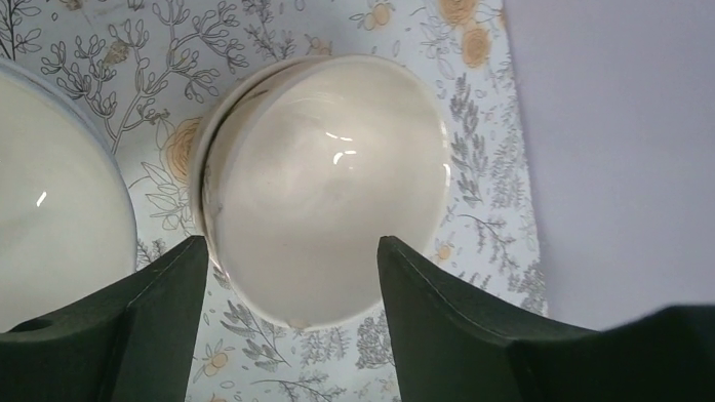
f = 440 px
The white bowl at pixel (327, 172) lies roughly ninety-one millimetres from the fingertips.
